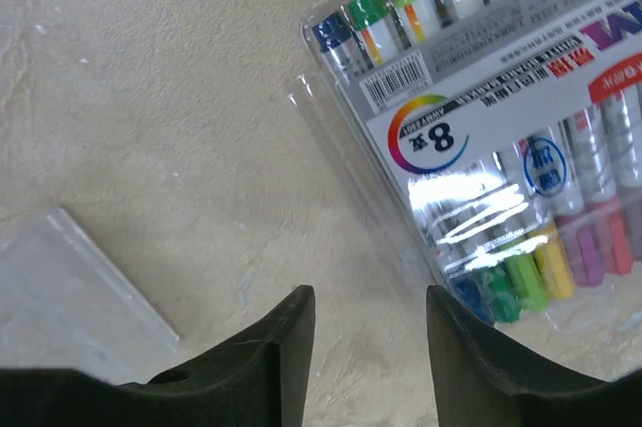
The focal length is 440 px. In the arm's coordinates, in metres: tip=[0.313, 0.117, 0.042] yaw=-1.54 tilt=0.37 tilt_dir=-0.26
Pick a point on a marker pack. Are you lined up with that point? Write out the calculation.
Marker pack: pixel (513, 101)
Going straight down, the gripper lands at: (362, 248)
Error right in the image ~ 0.046 m
Error up in the image ~ 0.061 m
Image right, in the arm's axes = (cos(yaw), sin(yaw)) = (cos(-1.54), sin(-1.54)) = (0.031, -1.000)
Image up, in the arm's axes = (-sin(yaw), cos(yaw)) = (1.000, 0.031)
Move = error right * image right + error up * image up = 0.046 * (0.031, -1.000) + 0.061 * (1.000, 0.031) = (0.062, -0.044) m
New position = tip + move = (0.313, 0.117) + (0.062, -0.044) = (0.375, 0.073) m
Distance to move = sqrt(0.062**2 + (-0.044)**2) = 0.076 m
Lined up (within 0.02 m)? 0.076 >= 0.02, so no
